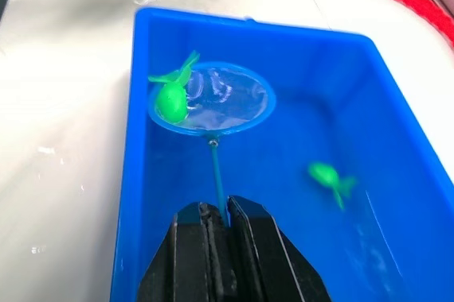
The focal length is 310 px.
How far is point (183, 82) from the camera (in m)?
0.192
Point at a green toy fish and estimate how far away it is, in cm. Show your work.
Pixel: (322, 172)
Edges: (319, 162), (350, 196)
Span in the image = √((350 − 319)² + (196 − 162)²) = 46 px
Real span ≈ 3.5 cm
Depth = focal length × real span ÷ span in the image = 310 × 3.5 ÷ 46 = 23.6 cm
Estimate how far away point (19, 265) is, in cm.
19.3
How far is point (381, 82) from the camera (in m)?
0.227
